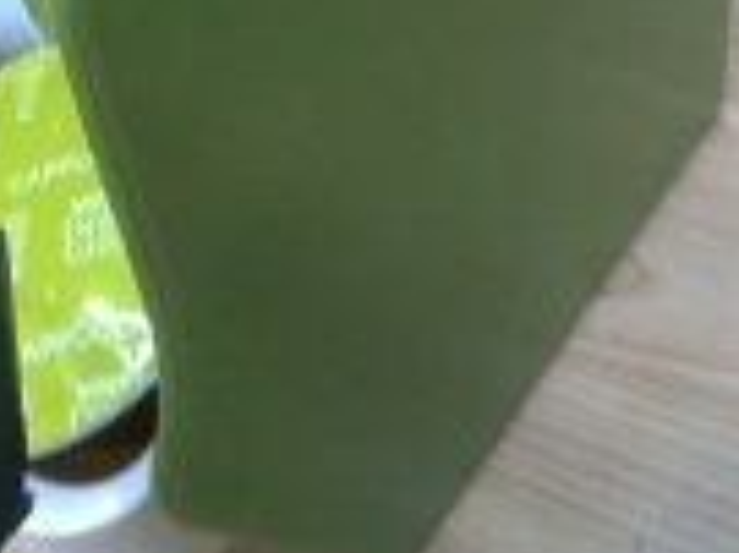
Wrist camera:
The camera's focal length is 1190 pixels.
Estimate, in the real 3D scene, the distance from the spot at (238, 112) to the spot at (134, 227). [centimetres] 1.5 cm
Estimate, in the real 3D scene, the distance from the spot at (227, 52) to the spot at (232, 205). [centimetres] 1.5 cm
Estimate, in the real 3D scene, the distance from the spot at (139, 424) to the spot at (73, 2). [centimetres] 5.6 cm
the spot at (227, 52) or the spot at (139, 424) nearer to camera the spot at (227, 52)
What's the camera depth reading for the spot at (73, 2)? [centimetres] 8.8 cm
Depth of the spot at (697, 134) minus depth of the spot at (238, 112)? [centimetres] 12.3 cm
